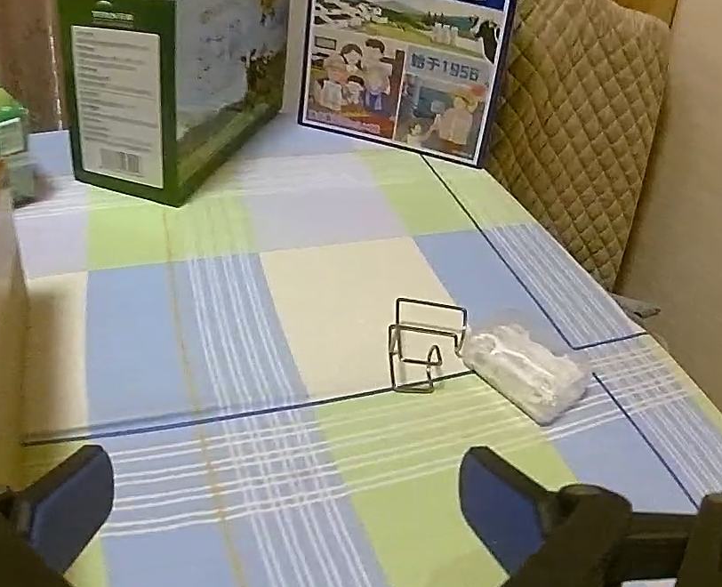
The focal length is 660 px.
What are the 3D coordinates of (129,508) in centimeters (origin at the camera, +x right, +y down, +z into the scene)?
(-13.1, 12.4, 35.2)

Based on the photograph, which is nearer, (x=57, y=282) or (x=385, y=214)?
(x=57, y=282)

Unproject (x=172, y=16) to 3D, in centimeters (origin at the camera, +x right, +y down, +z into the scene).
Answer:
(-15.1, -22.8, 49.5)

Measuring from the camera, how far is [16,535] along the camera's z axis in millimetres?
78

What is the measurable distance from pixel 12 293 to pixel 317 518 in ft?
0.784

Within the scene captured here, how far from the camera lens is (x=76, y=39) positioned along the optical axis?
52.7 cm

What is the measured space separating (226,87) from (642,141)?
26.60 inches

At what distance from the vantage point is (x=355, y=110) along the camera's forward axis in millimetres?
756

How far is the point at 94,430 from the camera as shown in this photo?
392 mm

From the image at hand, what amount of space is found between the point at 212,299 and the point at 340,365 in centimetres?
11.8

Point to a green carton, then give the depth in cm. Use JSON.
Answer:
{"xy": [172, 76], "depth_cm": 52.6}

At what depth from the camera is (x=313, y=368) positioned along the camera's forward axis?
0.466 m

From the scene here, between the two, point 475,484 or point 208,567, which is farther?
point 208,567

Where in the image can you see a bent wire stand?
(426, 348)

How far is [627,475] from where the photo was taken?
16.59 inches

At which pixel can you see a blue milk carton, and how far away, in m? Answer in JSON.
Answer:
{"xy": [408, 26], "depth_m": 0.680}

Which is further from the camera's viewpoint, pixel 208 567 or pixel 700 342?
pixel 700 342

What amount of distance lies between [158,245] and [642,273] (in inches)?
35.73

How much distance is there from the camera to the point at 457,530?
14.70 inches

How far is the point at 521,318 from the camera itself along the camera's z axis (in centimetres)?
54.6

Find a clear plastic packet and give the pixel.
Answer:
(526,363)
